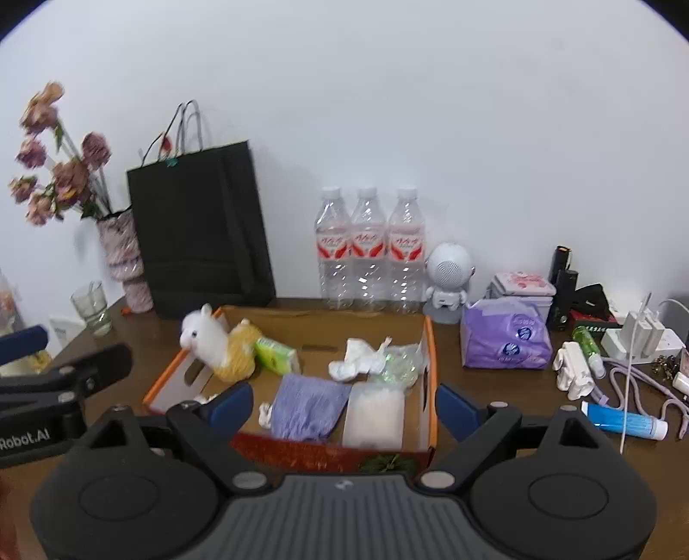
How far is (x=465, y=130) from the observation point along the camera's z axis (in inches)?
16.95

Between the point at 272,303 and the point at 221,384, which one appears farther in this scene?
the point at 272,303

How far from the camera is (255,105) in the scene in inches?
18.34

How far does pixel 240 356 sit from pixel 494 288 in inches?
17.01

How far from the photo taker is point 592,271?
0.495 m

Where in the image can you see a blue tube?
(617, 420)

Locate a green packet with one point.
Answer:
[275,353]

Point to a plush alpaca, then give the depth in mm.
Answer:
[206, 338], 390 mm

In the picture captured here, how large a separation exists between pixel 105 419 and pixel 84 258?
1017mm

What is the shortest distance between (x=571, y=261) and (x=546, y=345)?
235mm

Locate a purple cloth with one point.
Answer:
(307, 407)

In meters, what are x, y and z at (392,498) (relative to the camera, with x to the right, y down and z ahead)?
(0.009, 0.034, 0.051)

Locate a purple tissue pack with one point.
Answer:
(506, 340)

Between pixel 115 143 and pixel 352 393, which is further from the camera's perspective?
pixel 115 143

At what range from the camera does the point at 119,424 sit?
70 mm

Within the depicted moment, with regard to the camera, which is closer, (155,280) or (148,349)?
(148,349)

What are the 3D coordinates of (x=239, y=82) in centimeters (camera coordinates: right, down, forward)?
(-18.9, -40.7, 44.4)

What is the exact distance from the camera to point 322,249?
536 mm

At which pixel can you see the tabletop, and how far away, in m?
(495, 388), 0.395 m

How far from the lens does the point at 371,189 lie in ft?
1.601

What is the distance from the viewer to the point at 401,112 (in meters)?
0.437

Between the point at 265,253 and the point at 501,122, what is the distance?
1.613ft

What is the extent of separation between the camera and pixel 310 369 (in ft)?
1.493
